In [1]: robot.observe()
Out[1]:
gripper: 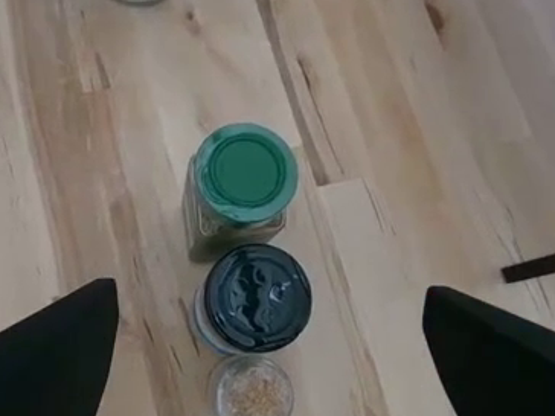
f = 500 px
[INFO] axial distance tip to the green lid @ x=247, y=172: 0.11 m
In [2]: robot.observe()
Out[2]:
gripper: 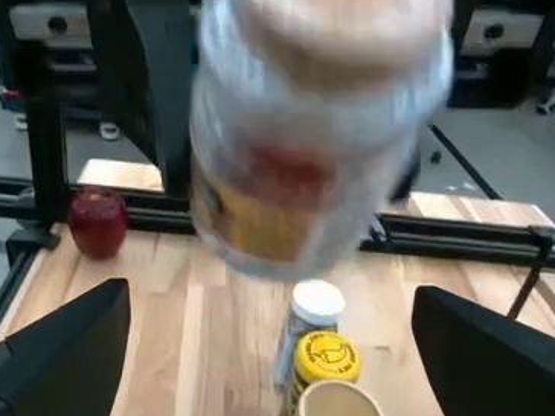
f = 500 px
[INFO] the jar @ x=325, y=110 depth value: 0.07 m
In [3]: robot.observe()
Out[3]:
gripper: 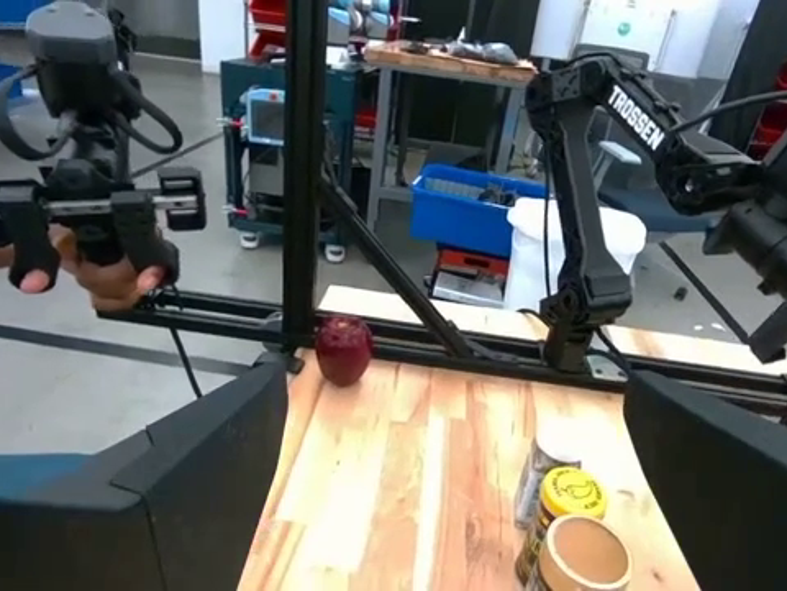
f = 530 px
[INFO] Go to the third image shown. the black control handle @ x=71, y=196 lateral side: Left
